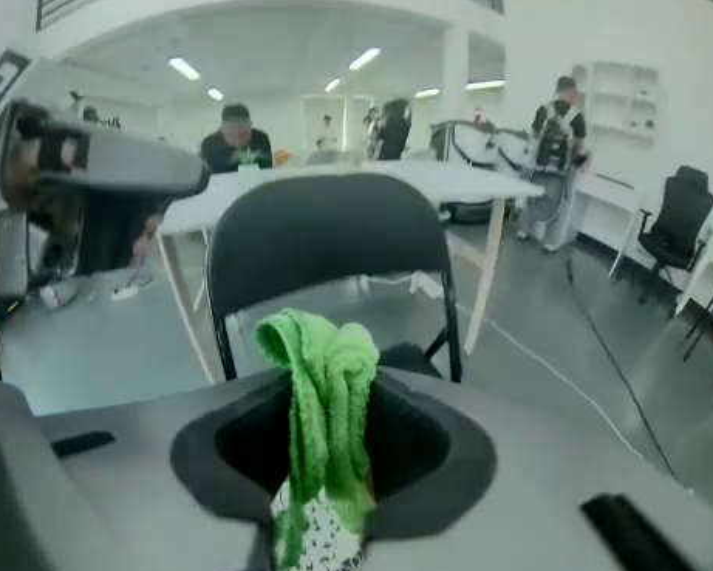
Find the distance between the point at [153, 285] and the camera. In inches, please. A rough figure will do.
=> 53
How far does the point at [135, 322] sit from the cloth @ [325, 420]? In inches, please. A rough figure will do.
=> 64
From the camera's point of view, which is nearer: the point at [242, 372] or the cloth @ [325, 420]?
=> cloth @ [325, 420]
